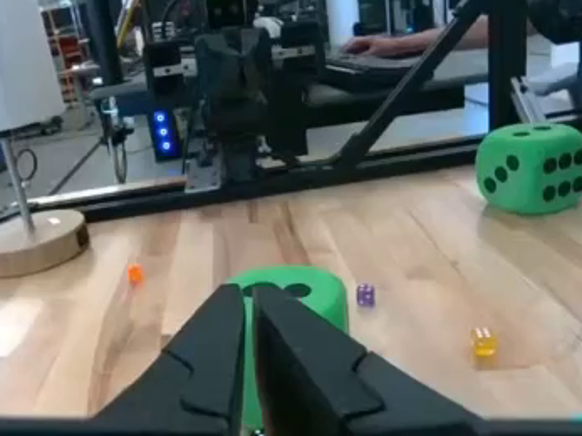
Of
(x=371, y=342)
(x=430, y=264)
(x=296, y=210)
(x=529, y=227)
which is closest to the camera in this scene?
(x=371, y=342)

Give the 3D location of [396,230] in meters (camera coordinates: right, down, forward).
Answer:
(0.109, 0.013, 0.606)

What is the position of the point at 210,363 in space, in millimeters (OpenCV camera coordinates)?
(-11, 19, 71)

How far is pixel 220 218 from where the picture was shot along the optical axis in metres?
0.702

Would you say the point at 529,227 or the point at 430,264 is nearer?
the point at 430,264

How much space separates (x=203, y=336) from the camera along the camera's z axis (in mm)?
80

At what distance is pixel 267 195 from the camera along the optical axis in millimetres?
765

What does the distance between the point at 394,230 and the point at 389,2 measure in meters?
3.959

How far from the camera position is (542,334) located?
16.11 inches

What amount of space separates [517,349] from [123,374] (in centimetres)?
28.0

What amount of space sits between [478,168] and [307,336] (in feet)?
1.973

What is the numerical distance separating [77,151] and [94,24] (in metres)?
2.797

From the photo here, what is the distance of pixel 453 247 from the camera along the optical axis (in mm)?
552

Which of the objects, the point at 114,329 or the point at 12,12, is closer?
the point at 114,329

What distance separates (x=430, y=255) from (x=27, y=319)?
0.392 meters

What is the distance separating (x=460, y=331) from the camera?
0.422 meters

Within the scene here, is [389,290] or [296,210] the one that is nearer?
[389,290]

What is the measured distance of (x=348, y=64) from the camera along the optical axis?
1192 millimetres

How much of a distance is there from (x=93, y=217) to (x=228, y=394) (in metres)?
0.736

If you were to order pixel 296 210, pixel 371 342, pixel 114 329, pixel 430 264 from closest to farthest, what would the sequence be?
1. pixel 371 342
2. pixel 114 329
3. pixel 430 264
4. pixel 296 210

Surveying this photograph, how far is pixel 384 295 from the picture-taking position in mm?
478

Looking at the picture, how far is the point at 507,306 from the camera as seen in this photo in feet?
1.469

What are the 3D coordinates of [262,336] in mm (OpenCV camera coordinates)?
(-5, 20, 95)
